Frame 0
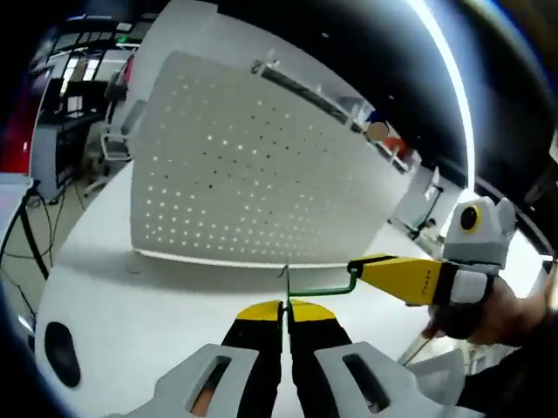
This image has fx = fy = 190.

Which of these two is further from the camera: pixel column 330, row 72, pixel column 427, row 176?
pixel column 427, row 176
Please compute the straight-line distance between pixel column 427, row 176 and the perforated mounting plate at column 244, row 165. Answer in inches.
228.7
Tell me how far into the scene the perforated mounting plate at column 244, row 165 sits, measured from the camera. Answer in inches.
11.7
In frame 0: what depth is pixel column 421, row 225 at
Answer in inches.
77.9
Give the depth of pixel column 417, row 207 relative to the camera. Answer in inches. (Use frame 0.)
165.0
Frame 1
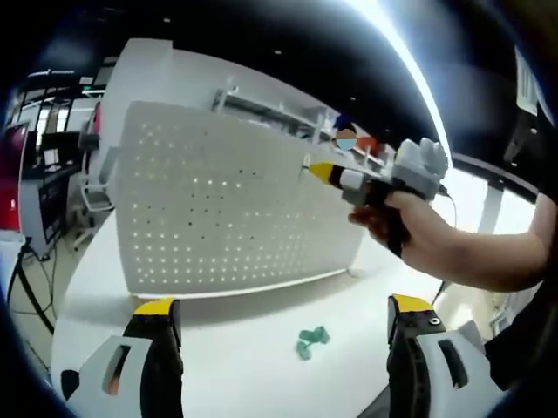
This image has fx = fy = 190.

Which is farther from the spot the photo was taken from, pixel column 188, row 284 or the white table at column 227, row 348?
pixel column 188, row 284
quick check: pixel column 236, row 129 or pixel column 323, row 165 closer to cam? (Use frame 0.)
pixel column 236, row 129
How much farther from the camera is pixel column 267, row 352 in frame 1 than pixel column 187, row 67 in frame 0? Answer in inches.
3.7
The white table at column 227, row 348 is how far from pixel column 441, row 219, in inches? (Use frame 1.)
14.6
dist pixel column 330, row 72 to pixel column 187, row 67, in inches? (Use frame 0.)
131.0
